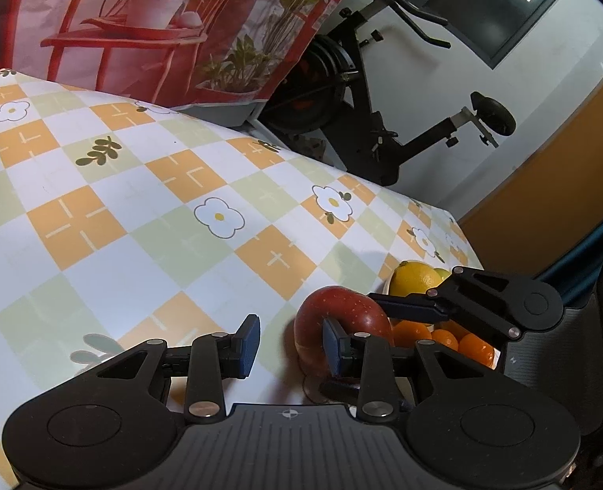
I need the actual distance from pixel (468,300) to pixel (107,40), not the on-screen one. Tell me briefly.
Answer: Pixel (468,300) and pixel (107,40) sit about 0.731 m from each other.
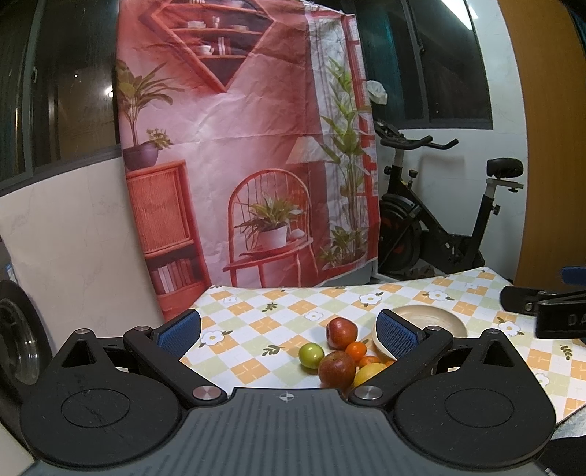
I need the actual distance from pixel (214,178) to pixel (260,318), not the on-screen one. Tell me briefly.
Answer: Pixel (214,178) and pixel (260,318) sit about 0.566 m from each other.
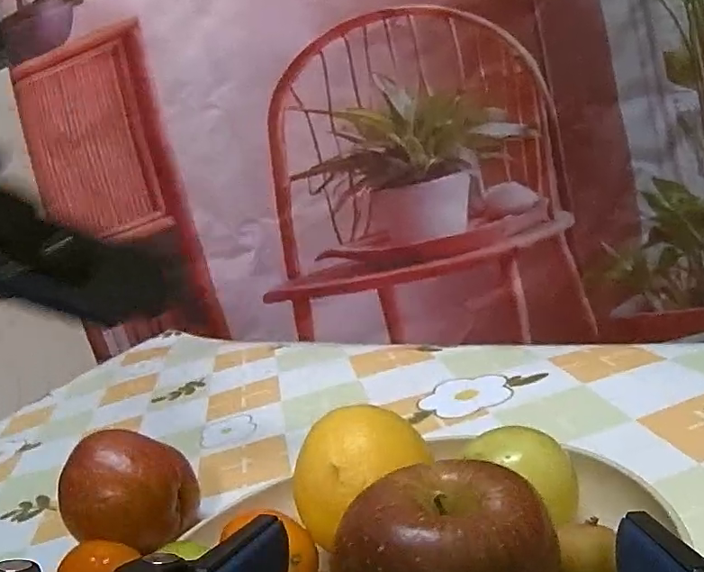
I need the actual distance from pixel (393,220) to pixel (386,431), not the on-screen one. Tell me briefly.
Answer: Pixel (393,220) and pixel (386,431) sit about 0.723 m from each other.
